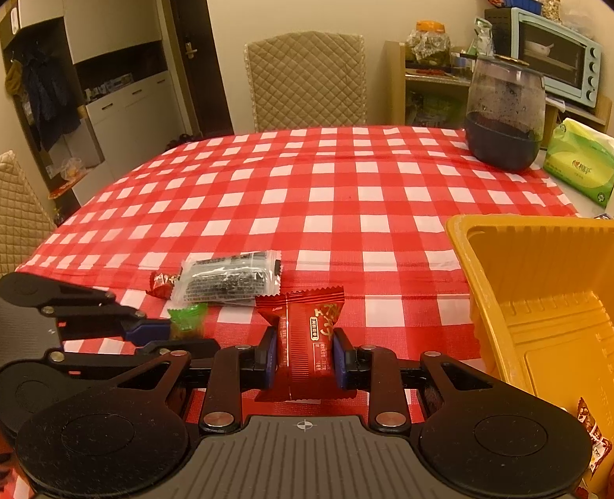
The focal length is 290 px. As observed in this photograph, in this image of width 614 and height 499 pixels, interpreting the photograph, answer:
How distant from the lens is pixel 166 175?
427 mm

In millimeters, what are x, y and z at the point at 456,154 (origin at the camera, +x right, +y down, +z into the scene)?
(221, -143, 379)

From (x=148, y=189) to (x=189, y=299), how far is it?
0.908ft

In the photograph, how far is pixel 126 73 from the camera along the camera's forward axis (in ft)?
6.239

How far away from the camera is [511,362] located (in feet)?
0.311

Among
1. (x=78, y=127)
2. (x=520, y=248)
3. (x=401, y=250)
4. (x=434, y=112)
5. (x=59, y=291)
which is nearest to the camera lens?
(x=59, y=291)

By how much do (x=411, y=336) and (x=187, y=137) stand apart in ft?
10.082

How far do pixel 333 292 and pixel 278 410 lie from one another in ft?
0.231

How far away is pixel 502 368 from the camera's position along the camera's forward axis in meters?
0.094

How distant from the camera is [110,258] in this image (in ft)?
0.928

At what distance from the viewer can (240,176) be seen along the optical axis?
37.6cm

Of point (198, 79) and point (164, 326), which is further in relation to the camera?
point (198, 79)

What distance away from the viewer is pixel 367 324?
19.1 centimetres

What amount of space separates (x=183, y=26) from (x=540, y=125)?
3.191 metres

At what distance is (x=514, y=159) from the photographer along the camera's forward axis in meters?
0.318

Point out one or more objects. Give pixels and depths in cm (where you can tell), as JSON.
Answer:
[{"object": "dark glass jar", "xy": [501, 122]}, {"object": "wrapped snack", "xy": [594, 436]}, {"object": "red snack packet", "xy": [305, 338], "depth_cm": 12.2}, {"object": "chair", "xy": [305, 79], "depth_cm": 91.3}, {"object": "orange tray", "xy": [541, 299], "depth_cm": 18.0}, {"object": "clear packet", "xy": [229, 281]}]

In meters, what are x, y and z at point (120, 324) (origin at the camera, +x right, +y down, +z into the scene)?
(-0.111, 0.043, 0.145)

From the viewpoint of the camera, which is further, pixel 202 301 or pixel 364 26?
pixel 364 26
